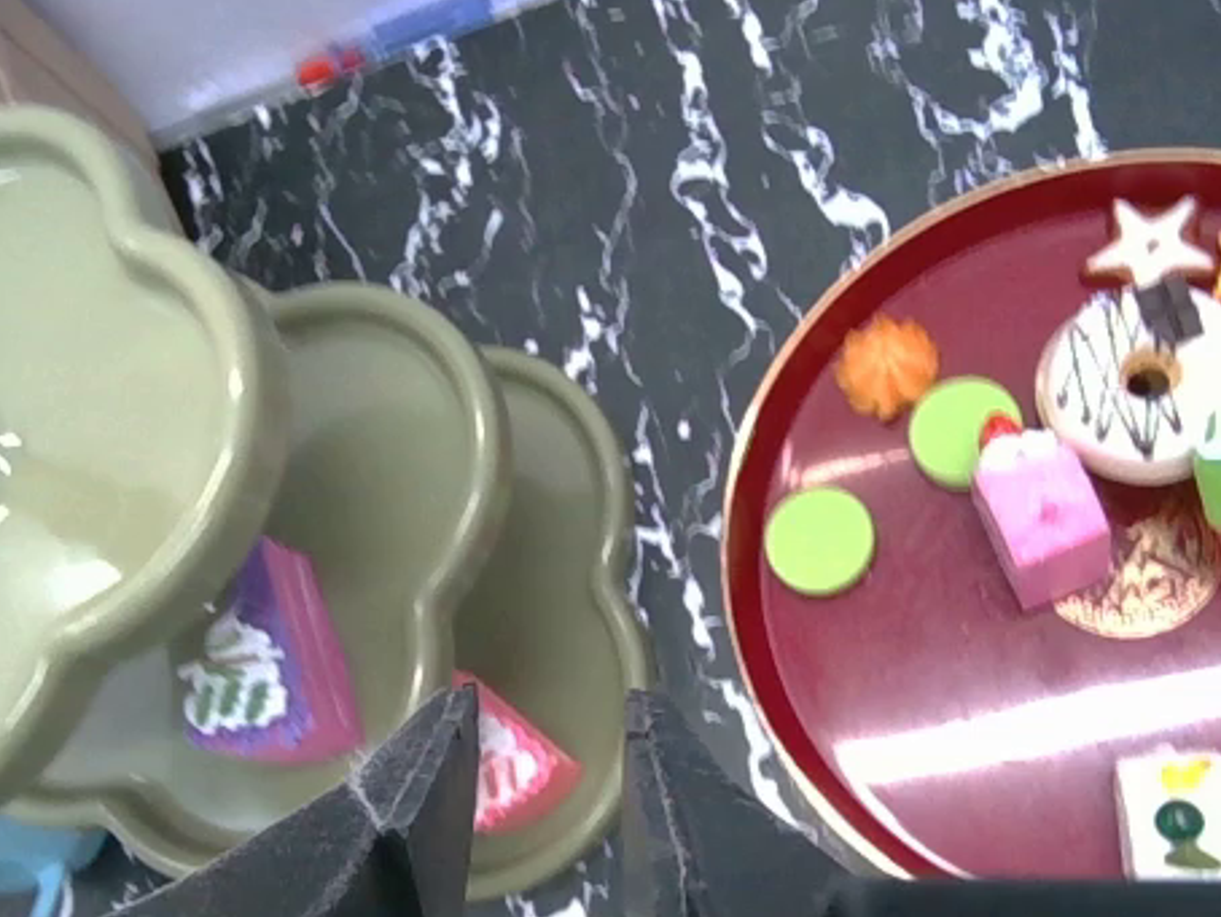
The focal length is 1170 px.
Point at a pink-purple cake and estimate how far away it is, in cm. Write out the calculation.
Position in the image: (1034, 488)
Opposite edges: (1009, 434), (1074, 591)
Size in the image = √((1074 - 1009)² + (591 - 434)²) = 170 px
Physical size ≈ 6.1 cm
Distance = focal length × physical size / size in the image = 1170 × 6.1 / 170 = 42.0 cm
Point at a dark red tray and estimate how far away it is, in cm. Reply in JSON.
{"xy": [956, 713], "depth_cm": 44.7}
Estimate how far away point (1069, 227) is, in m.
0.476
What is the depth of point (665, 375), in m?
0.528
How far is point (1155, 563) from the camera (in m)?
0.434
